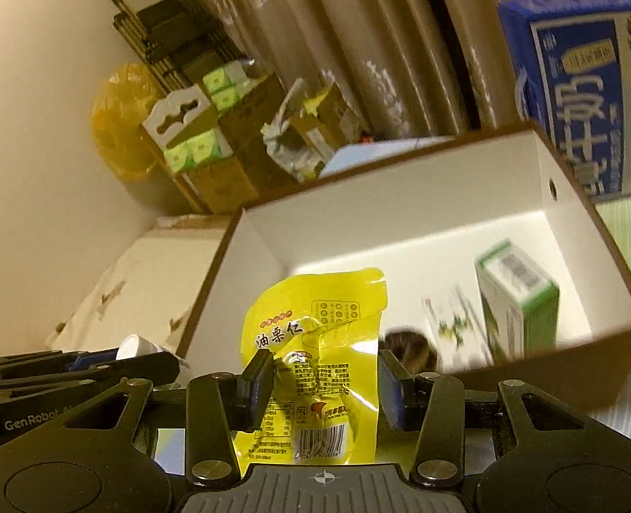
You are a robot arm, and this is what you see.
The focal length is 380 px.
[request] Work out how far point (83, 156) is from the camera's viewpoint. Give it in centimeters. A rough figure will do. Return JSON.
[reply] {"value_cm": 140}
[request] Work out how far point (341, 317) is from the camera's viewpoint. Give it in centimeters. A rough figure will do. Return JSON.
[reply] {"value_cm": 15}
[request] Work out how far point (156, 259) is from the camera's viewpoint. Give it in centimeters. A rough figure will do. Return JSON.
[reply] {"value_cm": 142}
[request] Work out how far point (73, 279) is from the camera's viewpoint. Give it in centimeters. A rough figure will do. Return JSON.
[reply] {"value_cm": 145}
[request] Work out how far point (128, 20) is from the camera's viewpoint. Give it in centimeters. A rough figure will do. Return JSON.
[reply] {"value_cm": 138}
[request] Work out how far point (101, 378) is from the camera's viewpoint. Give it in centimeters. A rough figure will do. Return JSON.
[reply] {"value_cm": 16}
